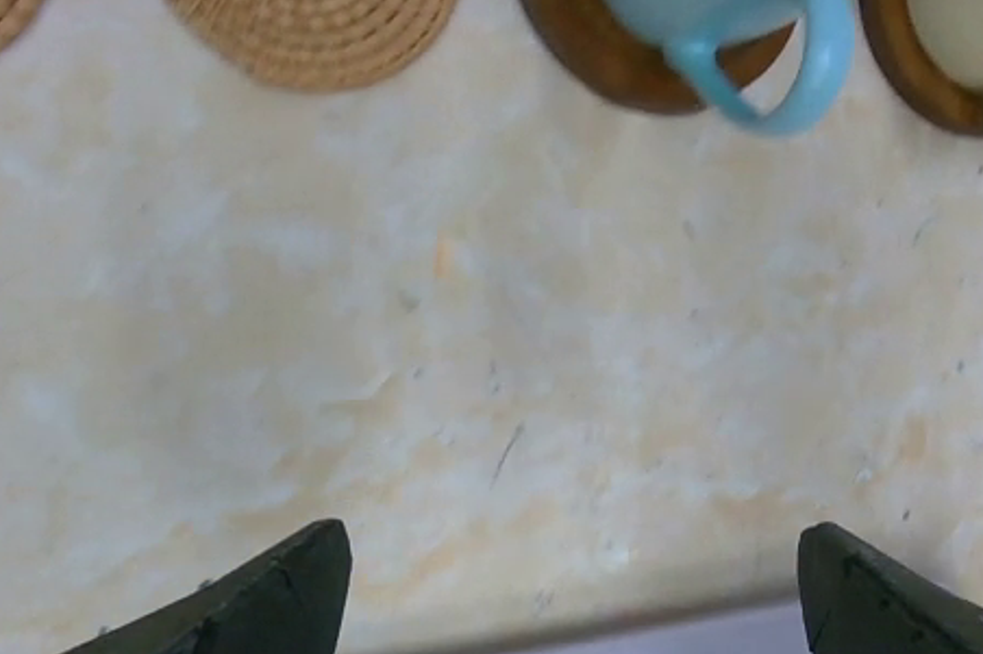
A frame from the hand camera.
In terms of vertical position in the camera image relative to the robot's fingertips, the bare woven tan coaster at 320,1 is further up.
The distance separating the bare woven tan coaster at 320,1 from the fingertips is 20.7 centimetres.
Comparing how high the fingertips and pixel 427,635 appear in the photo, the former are higher.
